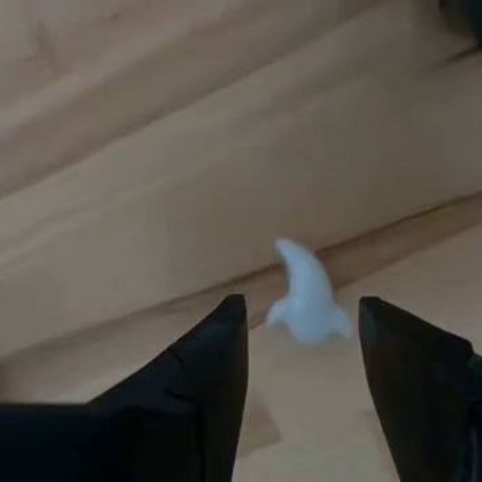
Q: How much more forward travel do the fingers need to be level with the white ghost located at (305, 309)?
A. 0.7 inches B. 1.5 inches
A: A.
